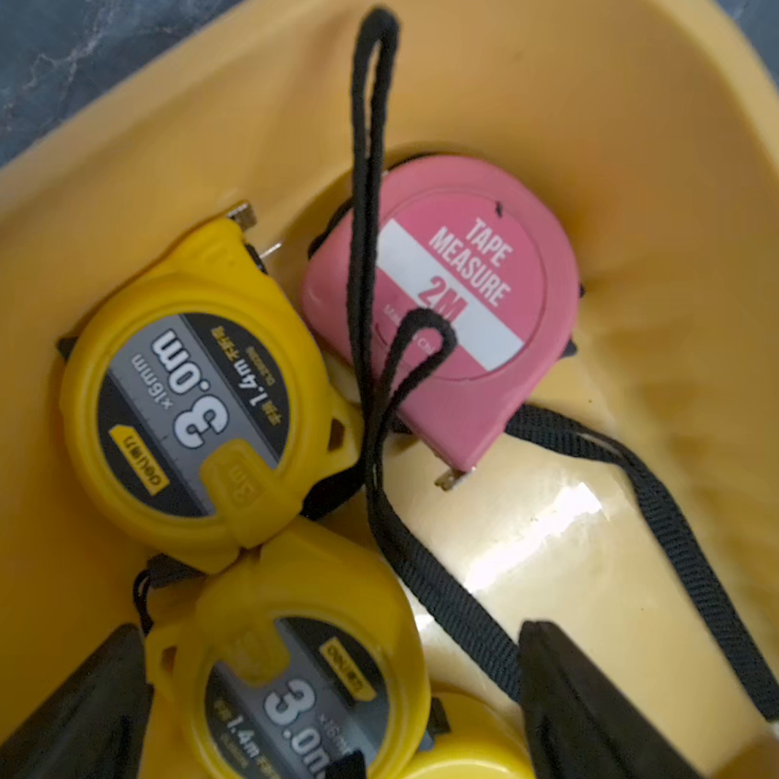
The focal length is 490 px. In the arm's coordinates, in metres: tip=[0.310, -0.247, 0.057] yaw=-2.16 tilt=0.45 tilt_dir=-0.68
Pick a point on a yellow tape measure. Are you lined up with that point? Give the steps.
Yellow tape measure: pixel (210, 420)
Where the gripper would land: (325, 630)
Gap right in the image ≈ -0.025 m
Gap up in the image ≈ 0.042 m
Image right, in the arm's axes = (cos(yaw), sin(yaw)) = (cos(-2.16), sin(-2.16)) = (-0.556, -0.831)
Image up, in the arm's axes = (-sin(yaw), cos(yaw)) = (0.831, -0.556)
Move = gap right × image right + gap up × image up = -0.025 × (-0.556, -0.831) + 0.042 × (0.831, -0.556) = (0.049, -0.003) m
Target = tip + move = (0.310, -0.247) + (0.049, -0.003) = (0.359, -0.250) m
Distance to move = √(0.049² + (-0.003)²) = 0.049 m
Lined up (within 0.02 m)? 0.049 ≥ 0.02, so no
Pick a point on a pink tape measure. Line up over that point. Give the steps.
Pink tape measure: pixel (477, 259)
Where the gripper would land: (325, 630)
Gap right in the image ≈ 0.034 m
Gap up in the image ≈ 0.075 m
Image right, in the arm's axes = (cos(yaw), sin(yaw)) = (cos(-2.16), sin(-2.16)) = (-0.556, -0.831)
Image up, in the arm's axes = (-sin(yaw), cos(yaw)) = (0.831, -0.556)
Move = gap right × image right + gap up × image up = 0.034 × (-0.556, -0.831) + 0.075 × (0.831, -0.556) = (0.043, -0.070) m
Target = tip + move = (0.310, -0.247) + (0.043, -0.070) = (0.353, -0.317) m
Distance to move = √(0.043² + (-0.070)²) = 0.082 m
Lined up to begin with (within 0.02 m)? 0.082 ≥ 0.02, so no
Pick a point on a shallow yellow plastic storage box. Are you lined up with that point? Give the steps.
Shallow yellow plastic storage box: pixel (575, 67)
Where the gripper would land: (325, 630)
Gap right in the image ≈ 0.044 m
Gap up in the image ≈ 0.103 m
Image right, in the arm's axes = (cos(yaw), sin(yaw)) = (cos(-2.16), sin(-2.16)) = (-0.556, -0.831)
Image up, in the arm's axes = (-sin(yaw), cos(yaw)) = (0.831, -0.556)
Move = gap right × image right + gap up × image up = 0.044 × (-0.556, -0.831) + 0.103 × (0.831, -0.556) = (0.061, -0.094) m
Target = tip + move = (0.310, -0.247) + (0.061, -0.094) = (0.371, -0.341) m
Distance to move = √(0.061² + (-0.094)²) = 0.112 m
Lined up (within 0.02 m)? 0.112 ≥ 0.02, so no
